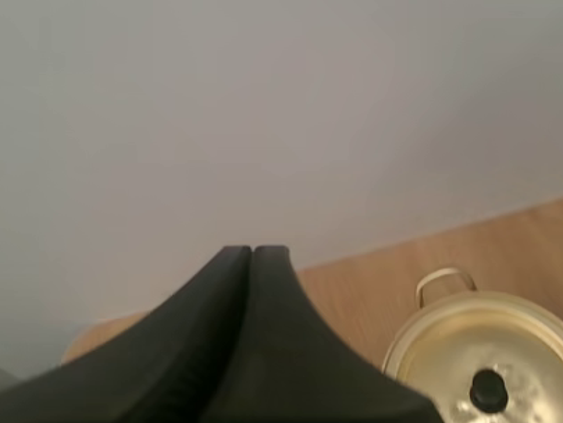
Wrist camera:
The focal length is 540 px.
Q1. With col = 1 - int(2 * x / width), which index would the black knob get, column 1 or column 0?
A1. column 0

Q2. If this image were displayed normally, would the black knob show up on the right or left half?
A2. right

